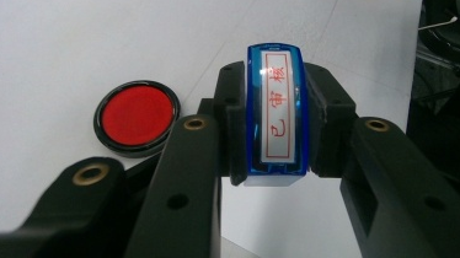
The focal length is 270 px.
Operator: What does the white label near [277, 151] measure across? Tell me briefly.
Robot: 0.011 m
